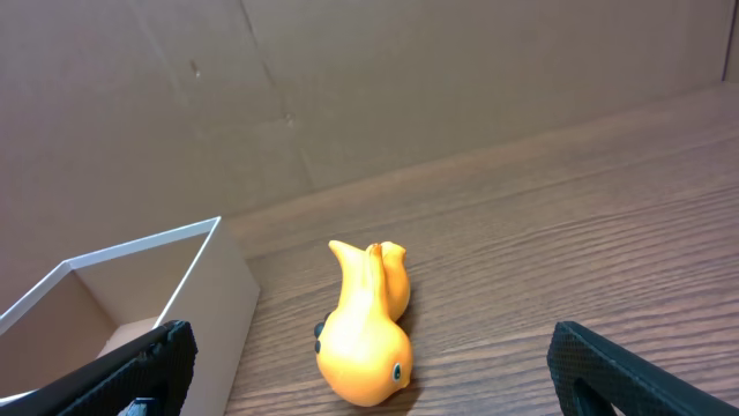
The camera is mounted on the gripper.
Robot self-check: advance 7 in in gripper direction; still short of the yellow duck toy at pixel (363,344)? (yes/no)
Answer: No.
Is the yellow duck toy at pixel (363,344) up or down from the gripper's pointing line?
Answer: Down.
